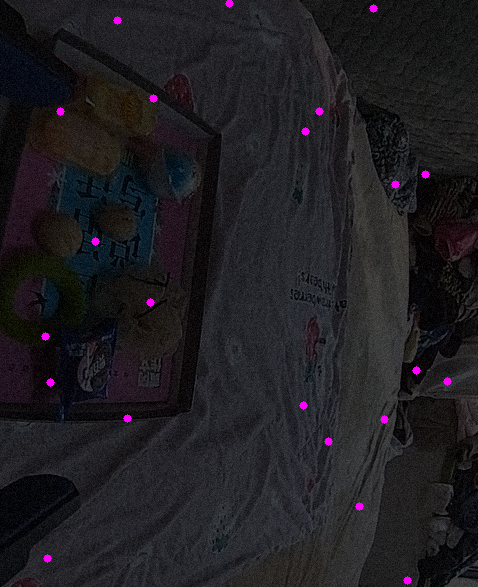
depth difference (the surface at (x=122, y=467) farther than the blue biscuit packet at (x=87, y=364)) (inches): 2.9
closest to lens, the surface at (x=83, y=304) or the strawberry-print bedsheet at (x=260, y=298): surface at (x=83, y=304)
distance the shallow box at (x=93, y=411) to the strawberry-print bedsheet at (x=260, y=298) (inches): 11.8
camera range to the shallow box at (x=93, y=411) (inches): 14.0
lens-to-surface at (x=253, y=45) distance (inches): 23.2
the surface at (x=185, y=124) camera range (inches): 17.8
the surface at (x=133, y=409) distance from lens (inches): 15.7
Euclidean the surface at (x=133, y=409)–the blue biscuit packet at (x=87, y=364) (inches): 4.0
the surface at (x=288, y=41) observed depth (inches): 26.4
